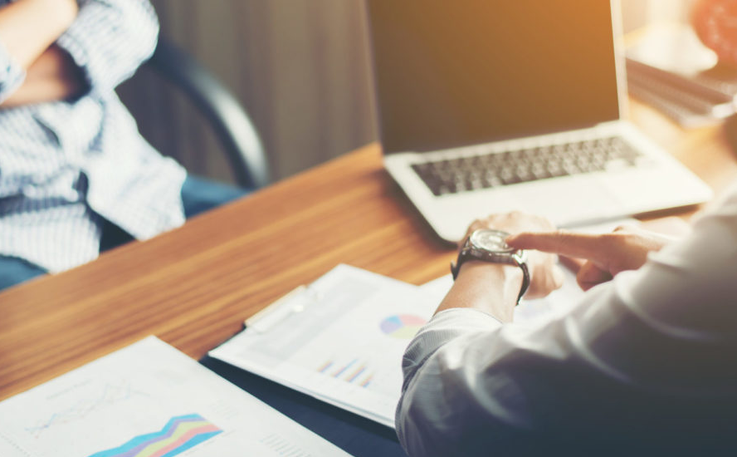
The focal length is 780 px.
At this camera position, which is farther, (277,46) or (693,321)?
(277,46)

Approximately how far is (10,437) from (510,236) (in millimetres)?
540

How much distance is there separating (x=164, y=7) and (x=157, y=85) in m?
0.28

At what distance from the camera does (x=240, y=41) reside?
8.43 ft

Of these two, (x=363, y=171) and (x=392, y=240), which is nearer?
(x=392, y=240)

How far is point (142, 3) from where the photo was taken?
147 cm

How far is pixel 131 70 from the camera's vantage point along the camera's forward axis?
143 centimetres

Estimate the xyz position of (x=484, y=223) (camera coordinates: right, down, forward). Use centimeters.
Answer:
(14, -1, 94)

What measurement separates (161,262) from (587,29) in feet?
2.49

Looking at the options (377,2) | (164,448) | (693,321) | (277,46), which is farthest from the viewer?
(277,46)

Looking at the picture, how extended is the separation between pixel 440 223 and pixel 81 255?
26.7 inches

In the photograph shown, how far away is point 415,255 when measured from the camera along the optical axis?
1016mm

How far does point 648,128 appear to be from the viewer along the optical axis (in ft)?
4.51

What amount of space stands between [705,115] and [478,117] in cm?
43

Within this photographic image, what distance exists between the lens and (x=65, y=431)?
28.5 inches

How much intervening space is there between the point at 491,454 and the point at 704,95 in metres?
1.09

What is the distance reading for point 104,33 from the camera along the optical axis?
1359 millimetres

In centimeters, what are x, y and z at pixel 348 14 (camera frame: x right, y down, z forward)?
(-6, -64, 234)

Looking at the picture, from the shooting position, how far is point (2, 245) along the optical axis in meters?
1.25

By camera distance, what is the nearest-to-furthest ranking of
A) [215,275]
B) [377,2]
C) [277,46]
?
[215,275] → [377,2] → [277,46]

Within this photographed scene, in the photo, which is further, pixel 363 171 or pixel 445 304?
pixel 363 171

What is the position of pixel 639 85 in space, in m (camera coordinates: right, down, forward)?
(0.52, -0.27, 1.52)

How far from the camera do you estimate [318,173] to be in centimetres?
125
